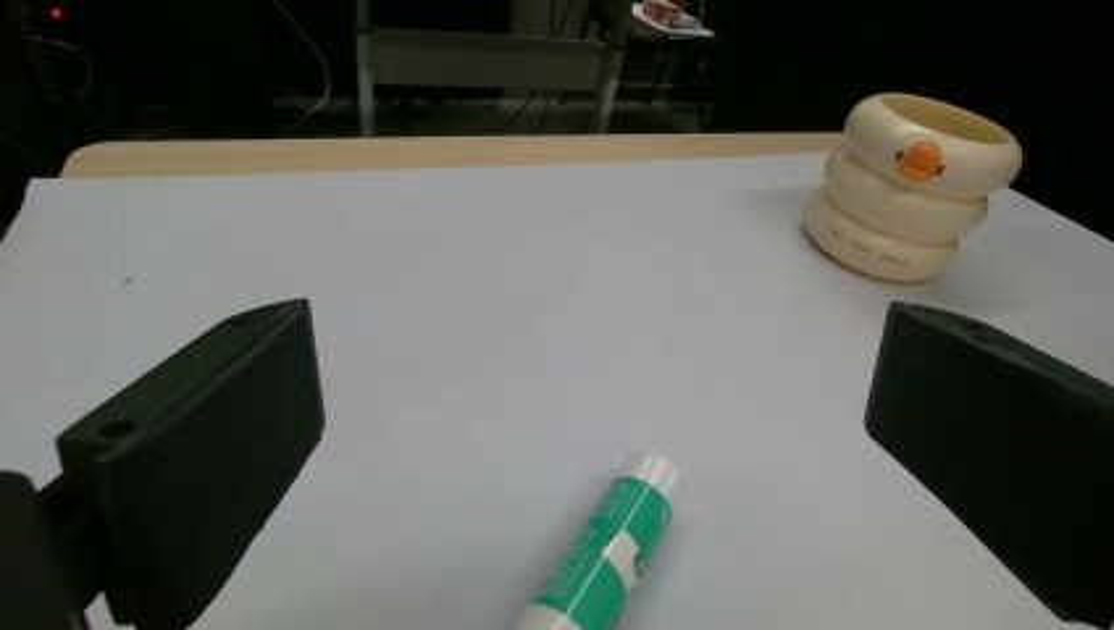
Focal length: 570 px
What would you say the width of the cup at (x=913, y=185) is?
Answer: From the image, the width of the cup at (x=913, y=185) is estimated at 10.0 centimetres.
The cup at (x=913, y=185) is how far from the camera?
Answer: The camera sees the cup at (x=913, y=185) at a depth of 34.2 centimetres.
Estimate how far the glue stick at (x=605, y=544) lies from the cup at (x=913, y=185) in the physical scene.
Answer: As the crow flies, the cup at (x=913, y=185) to the glue stick at (x=605, y=544) is 29.7 centimetres.
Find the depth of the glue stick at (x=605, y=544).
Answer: The camera sees the glue stick at (x=605, y=544) at a depth of 18.4 centimetres.
